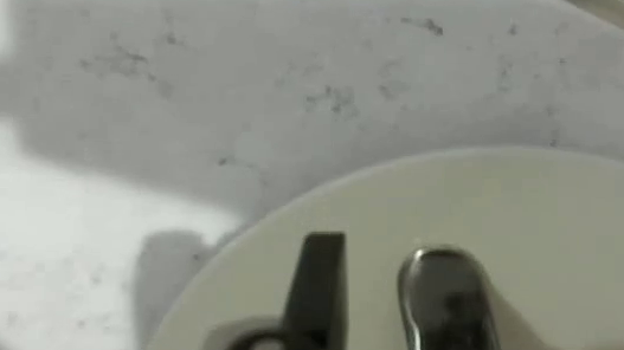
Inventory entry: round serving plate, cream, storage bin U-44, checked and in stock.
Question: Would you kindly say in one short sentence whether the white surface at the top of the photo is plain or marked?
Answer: It is marked with scattered grey specks and smudges.

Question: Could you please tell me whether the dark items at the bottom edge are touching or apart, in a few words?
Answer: Apart, with a gap

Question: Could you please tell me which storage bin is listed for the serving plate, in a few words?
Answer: Bin U-44

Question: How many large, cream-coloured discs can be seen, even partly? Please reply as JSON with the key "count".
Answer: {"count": 1}

Question: Is the spot located at <597, 216> at less than 10 centimetres from the camera?
Answer: No.

Question: Who's closer to the camera, the point at <100, 284> or the point at <622, 85>?
Answer: The point at <622, 85>.

Question: Quick one: depth of the point at <262, 13>, in centimeters?
Answer: Approx. 20.5 centimetres.

